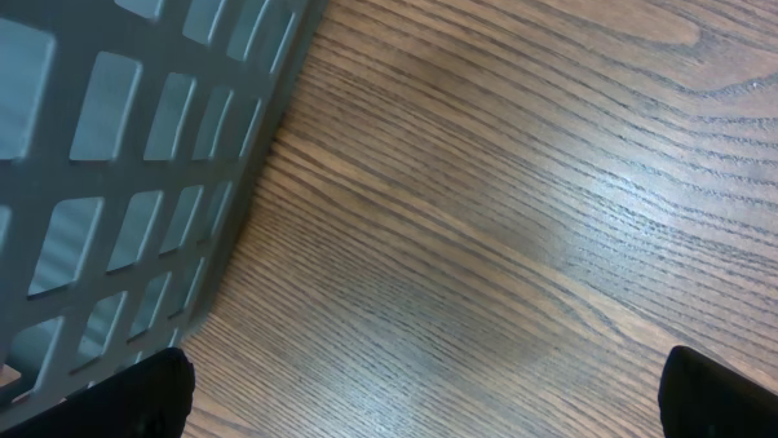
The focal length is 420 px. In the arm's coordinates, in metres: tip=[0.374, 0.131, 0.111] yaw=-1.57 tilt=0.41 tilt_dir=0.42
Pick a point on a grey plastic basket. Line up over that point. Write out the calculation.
Grey plastic basket: pixel (147, 74)
Where the gripper would land: (455, 273)
Offset right in the picture ≈ -0.072 m
Offset up in the picture ≈ 0.071 m
Picture right, in the arm's axes = (cos(yaw), sin(yaw)) = (cos(-1.57), sin(-1.57)) = (0.001, -1.000)
Picture up, in the arm's axes = (-sin(yaw), cos(yaw)) = (1.000, 0.001)
Move = offset right × picture right + offset up × picture up = -0.072 × (0.001, -1.000) + 0.071 × (1.000, 0.001) = (0.071, 0.072) m
Goal = tip + move = (0.374, 0.131) + (0.071, 0.072) = (0.445, 0.203) m
Length of the move = √(0.071² + 0.072²) = 0.101 m
Lined up before the move (within 0.02 m)? 0.101 ≥ 0.02, so no
